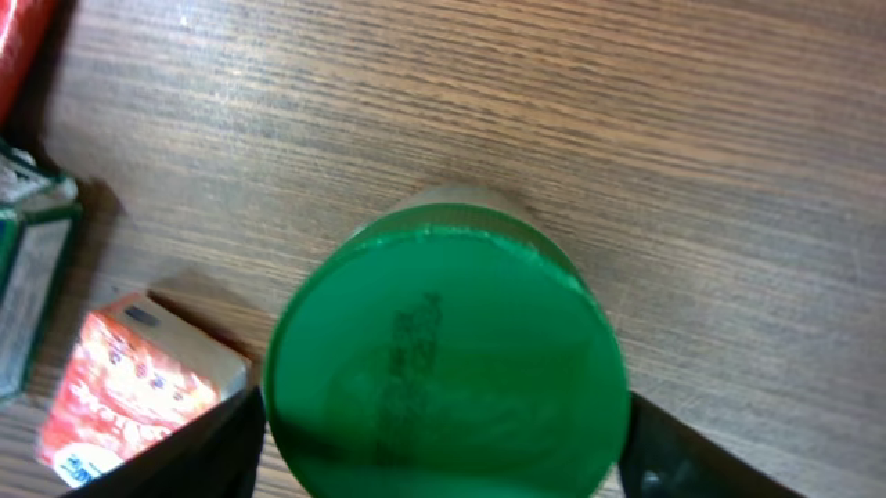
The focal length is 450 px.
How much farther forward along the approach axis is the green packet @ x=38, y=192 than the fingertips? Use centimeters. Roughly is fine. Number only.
8

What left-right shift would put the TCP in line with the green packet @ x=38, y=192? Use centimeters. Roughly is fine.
14 left

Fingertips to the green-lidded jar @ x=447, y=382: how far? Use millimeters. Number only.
26

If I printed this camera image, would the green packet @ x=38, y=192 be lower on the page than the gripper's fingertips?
no

